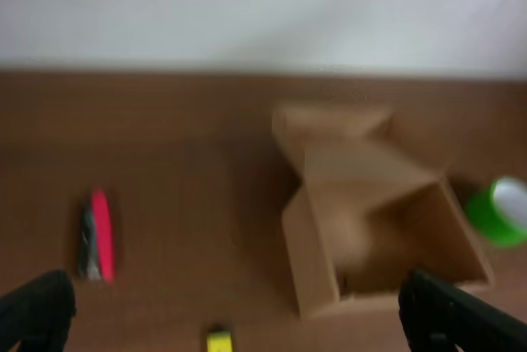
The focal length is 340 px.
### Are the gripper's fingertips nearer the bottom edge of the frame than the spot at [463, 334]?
no

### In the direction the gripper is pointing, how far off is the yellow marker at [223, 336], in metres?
0.172

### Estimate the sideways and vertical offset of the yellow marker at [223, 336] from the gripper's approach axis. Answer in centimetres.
left 1.6 / down 25.1

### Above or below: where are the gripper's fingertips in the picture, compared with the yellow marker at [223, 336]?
above

